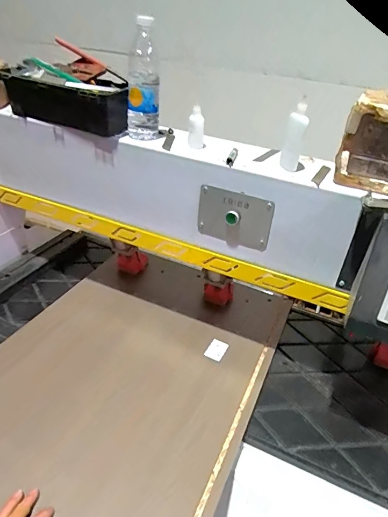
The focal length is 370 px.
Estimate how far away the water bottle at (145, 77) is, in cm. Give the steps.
Edges: (144, 15), (144, 140)
Real span ≈ 24.6 cm
Span in the image = 140 - 15 = 125 px
Depth = focal length * real span / span in the image = 370 * 24.6 / 125 = 72.8 cm
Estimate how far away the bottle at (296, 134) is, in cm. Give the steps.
Edges: (305, 95), (285, 170)
Real span ≈ 13.9 cm
Span in the image = sqrt((305 - 285)^2 + (170 - 95)^2) = 78 px
Depth = focal length * real span / span in the image = 370 * 13.9 / 78 = 65.9 cm
